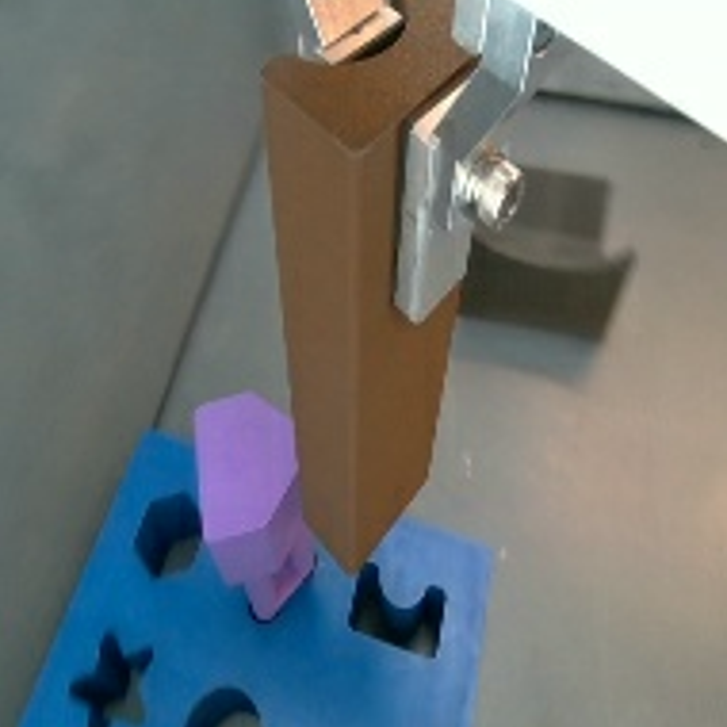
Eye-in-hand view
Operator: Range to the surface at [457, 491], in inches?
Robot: The camera is 16.7 in from the surface at [457, 491].
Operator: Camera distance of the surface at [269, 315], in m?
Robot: Maybe 0.496 m.
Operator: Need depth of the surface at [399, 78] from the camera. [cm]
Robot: Maybe 12.4 cm.
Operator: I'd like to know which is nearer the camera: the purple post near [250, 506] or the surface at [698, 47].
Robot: Closer: the surface at [698, 47]
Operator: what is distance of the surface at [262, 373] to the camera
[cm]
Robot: Somewhere near 47.1 cm.
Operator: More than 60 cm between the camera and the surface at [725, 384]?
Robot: No.
